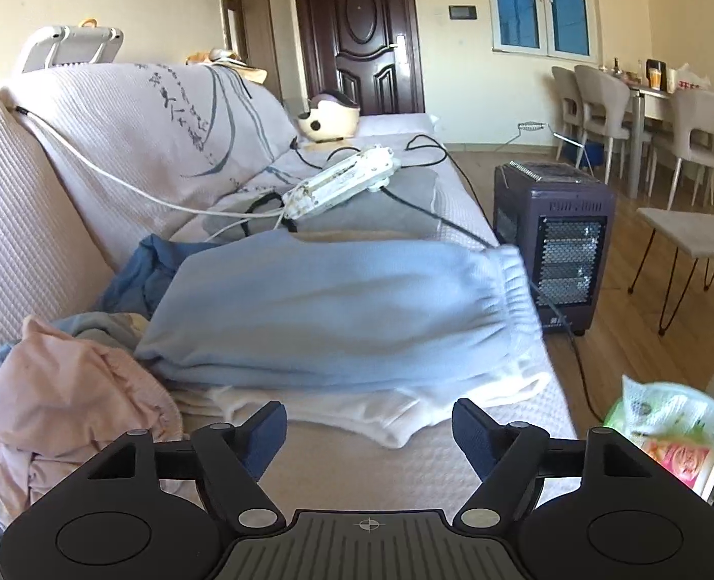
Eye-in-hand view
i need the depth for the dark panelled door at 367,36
2.83 metres
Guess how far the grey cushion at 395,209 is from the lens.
0.55 metres
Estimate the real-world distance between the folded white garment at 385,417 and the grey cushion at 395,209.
0.35 metres
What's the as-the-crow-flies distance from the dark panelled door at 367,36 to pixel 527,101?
1.52 metres
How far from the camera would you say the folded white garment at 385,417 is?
0.27 metres
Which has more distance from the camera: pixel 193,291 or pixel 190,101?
Pixel 190,101
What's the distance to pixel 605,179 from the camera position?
2.02 metres
